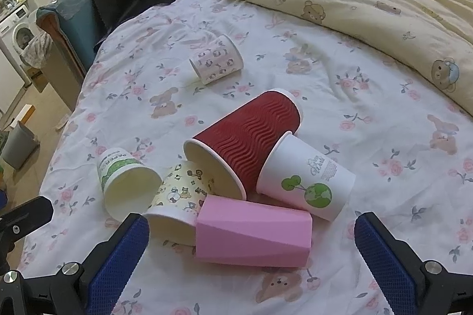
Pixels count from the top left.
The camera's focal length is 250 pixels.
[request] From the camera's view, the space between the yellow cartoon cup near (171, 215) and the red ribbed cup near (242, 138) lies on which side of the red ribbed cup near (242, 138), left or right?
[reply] Left.
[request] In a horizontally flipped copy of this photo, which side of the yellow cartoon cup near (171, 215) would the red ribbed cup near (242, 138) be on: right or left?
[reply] Left.
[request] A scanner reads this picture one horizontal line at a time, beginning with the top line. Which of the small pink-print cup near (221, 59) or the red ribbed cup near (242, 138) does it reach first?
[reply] The small pink-print cup.
